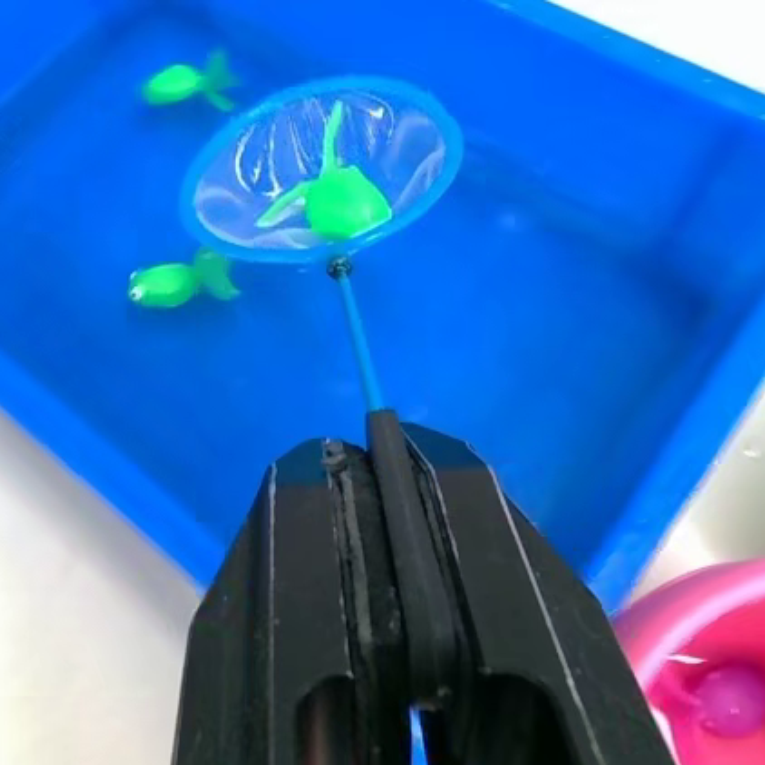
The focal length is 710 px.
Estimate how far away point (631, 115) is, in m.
0.214
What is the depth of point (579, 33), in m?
0.210
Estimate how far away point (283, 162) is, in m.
0.199
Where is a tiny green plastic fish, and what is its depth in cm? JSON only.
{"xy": [180, 80], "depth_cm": 27.9}
